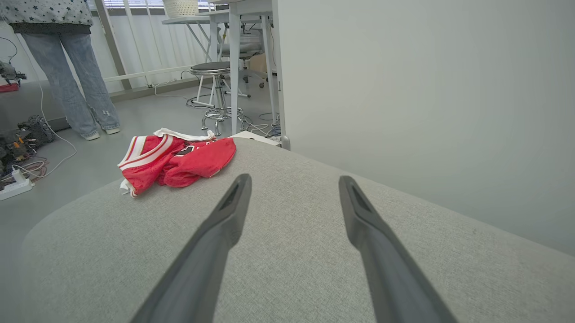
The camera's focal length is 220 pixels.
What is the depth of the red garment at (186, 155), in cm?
43.2
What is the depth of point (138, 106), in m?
2.42
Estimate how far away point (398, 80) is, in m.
0.52
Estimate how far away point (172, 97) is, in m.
2.67
